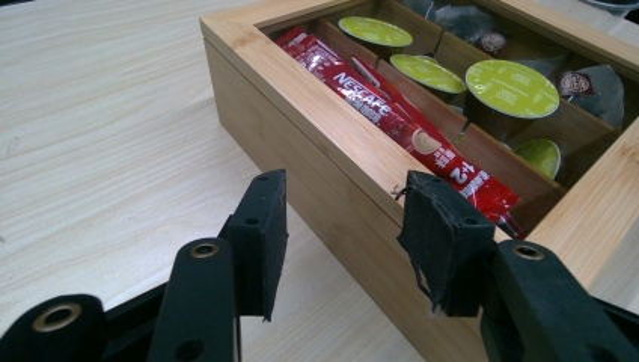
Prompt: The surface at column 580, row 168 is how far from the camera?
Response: 19.6 centimeters.

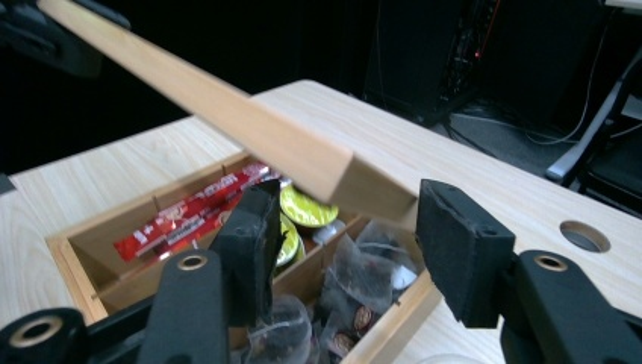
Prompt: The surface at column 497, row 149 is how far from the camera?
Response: 172.1 centimeters.

